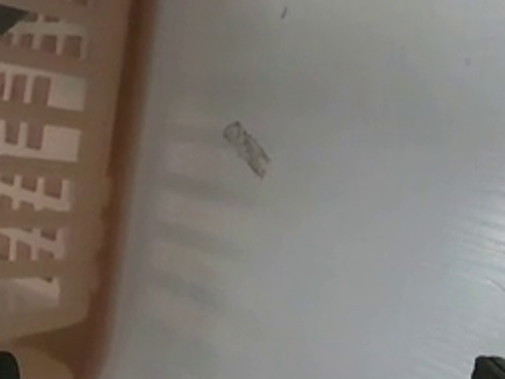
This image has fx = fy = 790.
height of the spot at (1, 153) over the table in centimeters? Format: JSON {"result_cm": 7.3}
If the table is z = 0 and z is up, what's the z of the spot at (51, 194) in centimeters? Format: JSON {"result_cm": 4.6}
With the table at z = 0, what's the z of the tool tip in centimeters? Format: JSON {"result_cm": 12.6}
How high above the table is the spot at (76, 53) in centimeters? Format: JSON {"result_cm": 4.3}
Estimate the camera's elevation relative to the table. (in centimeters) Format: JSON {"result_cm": 23.2}
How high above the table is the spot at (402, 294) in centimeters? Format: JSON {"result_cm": 0.0}
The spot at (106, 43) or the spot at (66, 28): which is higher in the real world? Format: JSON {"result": "spot at (66, 28)"}
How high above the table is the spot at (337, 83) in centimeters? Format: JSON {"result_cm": 0.0}
